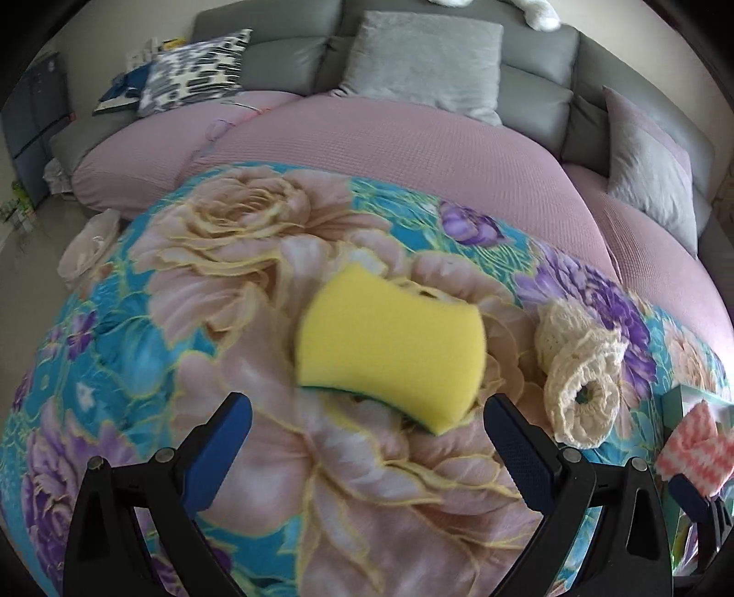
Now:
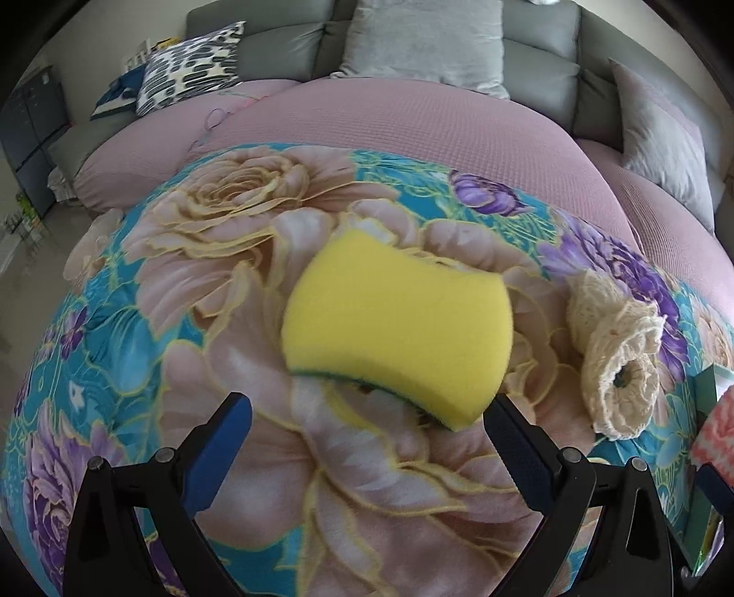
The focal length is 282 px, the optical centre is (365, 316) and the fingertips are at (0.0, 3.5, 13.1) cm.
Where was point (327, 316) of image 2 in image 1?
[330, 338]
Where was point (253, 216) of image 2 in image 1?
[259, 239]
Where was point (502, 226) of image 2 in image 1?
[482, 257]
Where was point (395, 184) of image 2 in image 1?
[388, 215]
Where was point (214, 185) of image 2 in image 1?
[221, 203]
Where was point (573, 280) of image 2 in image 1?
[542, 309]
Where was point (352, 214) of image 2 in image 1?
[348, 243]
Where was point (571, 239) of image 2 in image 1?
[546, 270]
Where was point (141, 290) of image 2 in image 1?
[153, 300]
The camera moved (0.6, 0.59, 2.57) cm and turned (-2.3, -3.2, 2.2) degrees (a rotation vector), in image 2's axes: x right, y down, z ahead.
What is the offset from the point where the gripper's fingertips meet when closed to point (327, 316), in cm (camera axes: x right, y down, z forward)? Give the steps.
Same point in image 1: (330, 338)
Lens distortion: small
Corrected for the turn = (330, 338) rotated by (2.3, 3.2, -2.2) degrees = (347, 328)
Disparity in x = 347 − 327 = 20 px
Pixels from centre = 347 − 365 = -18 px
Depth = (focal length × move right − pixels from centre × move ahead) / disparity = (282 × 0.6 − (-18) × 2.57) / 20 = (169.2 − (-46.26)) / 20 = 215.46 / 20 = 10.8 cm
Right of the camera = (x − centre x) × depth / focal length = (327 − 365) × 10.8 / 282 = -1.5 cm
Down from the camera = (y − centre y) × depth / focal length = (316 − 316) × 10.8 / 282 = 0.0 cm
Offset = (right, down, depth) − fingertips = (-1.5, 0.0, 10.8) − (0.0, 3.5, 13.1) = (-1.5, -3.5, -2.3) cm
If I closed now, would that point be between the fingertips? no
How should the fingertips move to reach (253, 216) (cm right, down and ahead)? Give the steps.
Same point in image 1: (259, 239)
Lens distortion: too large to triangulate
Depth ≈ 18.9 cm
Right of the camera ≈ -8.4 cm
Down from the camera ≈ -7.4 cm
Offset = (right, down, depth) − fingertips = (-8.4, -7.4, 18.9) − (0.0, 3.5, 13.1) = (-8.4, -10.9, 5.8) cm
If I closed now, would that point be between the fingertips? no
